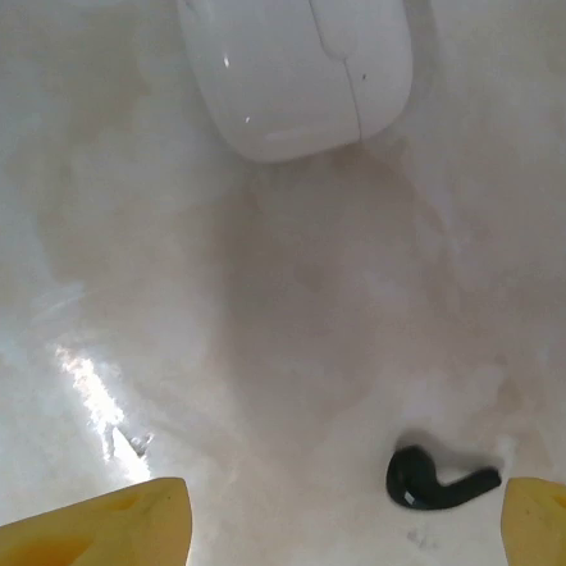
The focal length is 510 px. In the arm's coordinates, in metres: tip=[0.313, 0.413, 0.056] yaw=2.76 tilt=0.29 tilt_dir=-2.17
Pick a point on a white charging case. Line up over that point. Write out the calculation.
White charging case: pixel (300, 77)
Spot straight below the gripper: (335, 416)
Offset right in the image: about -0.009 m
Offset up in the image: about 0.081 m
Image right, in the arm's axes = (cos(yaw), sin(yaw)) = (cos(2.76), sin(2.76)) = (-0.928, 0.372)
Image up, in the arm's axes = (-sin(yaw), cos(yaw)) = (-0.372, -0.928)
Move = offset right * image right + offset up * image up = -0.009 * (-0.928, 0.372) + 0.081 * (-0.372, -0.928) = (-0.022, -0.079) m
New position = tip + move = (0.313, 0.413) + (-0.022, -0.079) = (0.291, 0.334) m
Distance to move = sqrt((-0.022)^2 + (-0.079)^2) = 0.082 m
Lined up already (within 0.02 m)? 0.082 >= 0.02, so no
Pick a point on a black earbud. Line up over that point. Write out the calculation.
Black earbud: pixel (414, 487)
Spot straight below the gripper: (335, 416)
Offset right in the image: about 0.020 m
Offset up in the image: about -0.017 m
Image right, in the arm's axes = (cos(yaw), sin(yaw)) = (cos(2.76), sin(2.76)) = (-0.928, 0.372)
Image up, in the arm's axes = (-sin(yaw), cos(yaw)) = (-0.372, -0.928)
Move = offset right * image right + offset up * image up = 0.020 * (-0.928, 0.372) + (-0.017) * (-0.372, -0.928) = (-0.012, 0.023) m
New position = tip + move = (0.313, 0.413) + (-0.012, 0.023) = (0.301, 0.436) m
Distance to move = sqrt((-0.012)^2 + 0.023^2) = 0.026 m
Lined up already (within 0.02 m)? 0.026 >= 0.02, so no
